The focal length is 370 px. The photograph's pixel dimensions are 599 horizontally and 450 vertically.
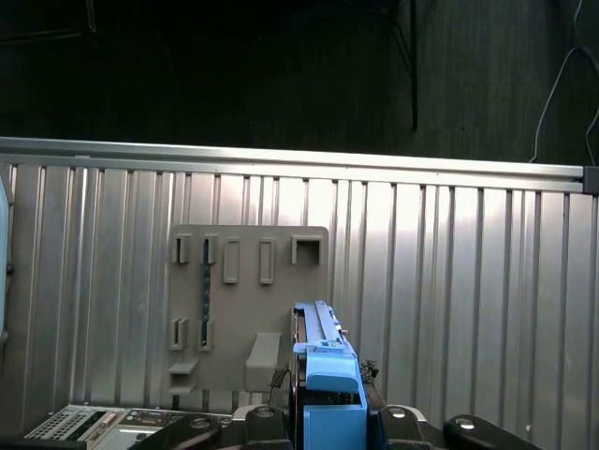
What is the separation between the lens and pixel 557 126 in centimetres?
127.4

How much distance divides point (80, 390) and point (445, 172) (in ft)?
1.874

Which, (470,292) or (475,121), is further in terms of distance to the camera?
(475,121)

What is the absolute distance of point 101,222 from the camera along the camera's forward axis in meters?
0.493

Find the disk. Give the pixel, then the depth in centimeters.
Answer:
[323, 360], 13.6 centimeters

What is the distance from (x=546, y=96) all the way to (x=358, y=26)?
69.5cm

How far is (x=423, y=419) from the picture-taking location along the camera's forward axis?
111 millimetres

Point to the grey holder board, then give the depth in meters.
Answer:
[248, 310], 0.481 meters

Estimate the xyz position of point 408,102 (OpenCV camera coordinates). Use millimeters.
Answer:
(376, -433, 1268)

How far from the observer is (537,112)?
1273mm

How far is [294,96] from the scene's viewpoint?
127.4cm

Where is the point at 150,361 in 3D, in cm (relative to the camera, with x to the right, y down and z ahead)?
(-19.9, 17.6, 49.1)

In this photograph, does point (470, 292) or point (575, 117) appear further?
point (575, 117)

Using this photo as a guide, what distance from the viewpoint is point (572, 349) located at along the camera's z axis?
1.628 ft

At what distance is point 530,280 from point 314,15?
1161mm

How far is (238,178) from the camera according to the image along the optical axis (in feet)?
1.625

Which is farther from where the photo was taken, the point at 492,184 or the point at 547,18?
the point at 547,18

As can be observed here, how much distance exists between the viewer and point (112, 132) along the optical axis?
4.191ft

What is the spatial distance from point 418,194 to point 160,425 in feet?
1.425
